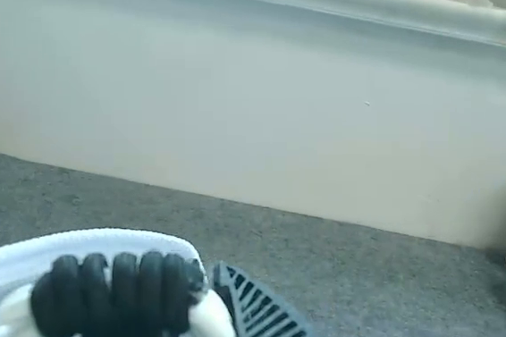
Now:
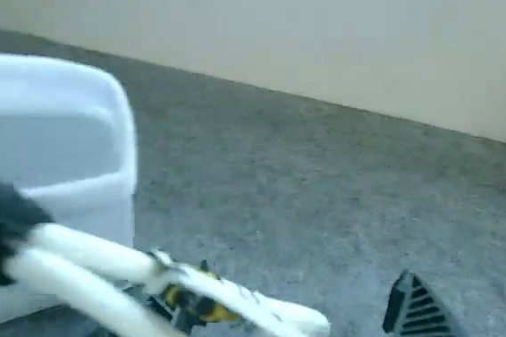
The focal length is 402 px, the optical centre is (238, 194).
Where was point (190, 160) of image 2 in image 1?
hidden
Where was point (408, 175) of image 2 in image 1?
[359, 281]
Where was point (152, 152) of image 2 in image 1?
hidden
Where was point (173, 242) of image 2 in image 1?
out of view
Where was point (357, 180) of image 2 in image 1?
[311, 289]
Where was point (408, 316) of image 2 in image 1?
on the gripper
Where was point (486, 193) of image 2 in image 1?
[434, 296]
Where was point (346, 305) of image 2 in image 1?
out of view
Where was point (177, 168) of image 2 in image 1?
hidden
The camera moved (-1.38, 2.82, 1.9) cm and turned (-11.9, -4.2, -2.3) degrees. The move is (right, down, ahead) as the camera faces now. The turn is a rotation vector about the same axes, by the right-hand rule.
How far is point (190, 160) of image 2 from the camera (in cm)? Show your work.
Match in image 1: hidden, so can't triangulate
Depth ≈ 38.2 cm
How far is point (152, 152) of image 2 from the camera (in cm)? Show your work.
Match in image 1: hidden, so can't triangulate
Depth ≈ 38.3 cm
